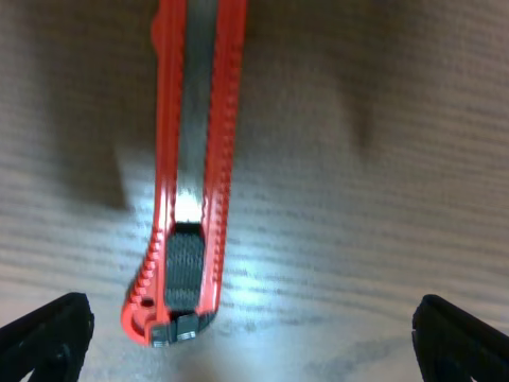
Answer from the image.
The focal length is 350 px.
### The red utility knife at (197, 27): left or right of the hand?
Left.

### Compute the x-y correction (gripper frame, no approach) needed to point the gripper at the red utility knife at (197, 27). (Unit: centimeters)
Left 1.4 cm / up 7.1 cm.

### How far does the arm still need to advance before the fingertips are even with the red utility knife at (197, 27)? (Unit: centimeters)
4.1 cm.

